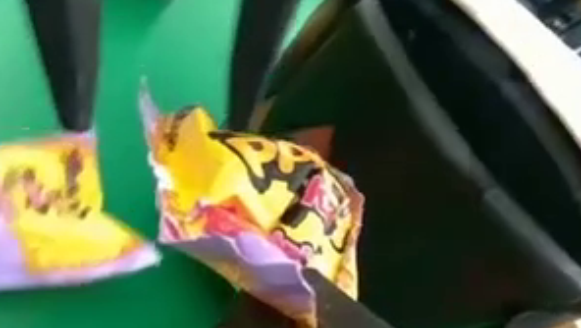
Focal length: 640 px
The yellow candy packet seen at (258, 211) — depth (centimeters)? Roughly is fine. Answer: About 11 cm
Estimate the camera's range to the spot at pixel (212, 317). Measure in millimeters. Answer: About 282 mm
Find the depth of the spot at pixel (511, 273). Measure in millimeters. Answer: About 214 mm
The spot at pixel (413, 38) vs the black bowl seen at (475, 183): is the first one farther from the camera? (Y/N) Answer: Y
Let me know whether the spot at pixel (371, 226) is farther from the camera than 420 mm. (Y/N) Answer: N
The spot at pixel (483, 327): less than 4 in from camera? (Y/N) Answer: N
